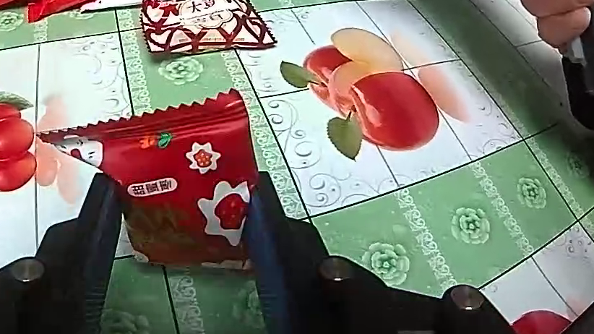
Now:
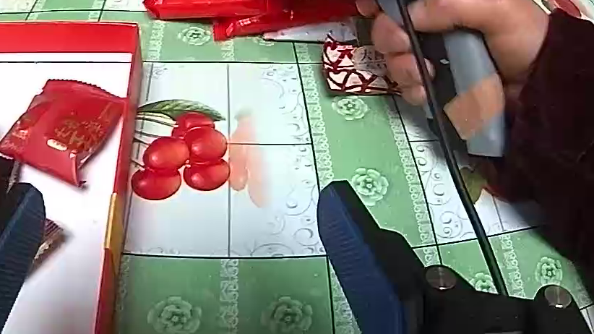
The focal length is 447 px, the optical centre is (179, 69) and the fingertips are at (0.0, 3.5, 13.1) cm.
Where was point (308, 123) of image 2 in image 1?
[130, 95]
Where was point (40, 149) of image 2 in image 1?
out of view
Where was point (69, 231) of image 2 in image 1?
out of view
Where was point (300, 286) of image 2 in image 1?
[128, 294]
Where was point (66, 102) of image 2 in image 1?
out of view
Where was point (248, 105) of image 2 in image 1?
[59, 87]
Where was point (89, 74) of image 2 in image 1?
out of view
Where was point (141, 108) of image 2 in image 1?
out of view
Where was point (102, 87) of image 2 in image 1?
out of view
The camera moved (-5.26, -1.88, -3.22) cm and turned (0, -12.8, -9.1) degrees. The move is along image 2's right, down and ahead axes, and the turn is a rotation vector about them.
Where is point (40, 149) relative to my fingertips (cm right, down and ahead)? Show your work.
Same point in image 1: out of view, so can't triangulate
Estimated depth ≈ 20.0 cm
Right of the camera ≈ -6.5 cm
Down from the camera ≈ 3.8 cm
Offset = (right, down, depth) - fingertips = (-6.5, 3.8, 20.0) - (0.0, 3.5, 13.1) = (-6.5, 0.3, 6.9) cm
Would closing now pinch that exact spot? no
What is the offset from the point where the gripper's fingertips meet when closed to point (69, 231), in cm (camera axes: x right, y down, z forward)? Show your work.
Same point in image 1: out of view, so can't triangulate
Estimated depth ≈ 19.0 cm
Right of the camera ≈ -5.0 cm
Down from the camera ≈ 7.4 cm
Offset = (right, down, depth) - fingertips = (-5.0, 7.4, 19.0) - (0.0, 3.5, 13.1) = (-5.0, 3.9, 5.9) cm
Would closing now pinch that exact spot? no
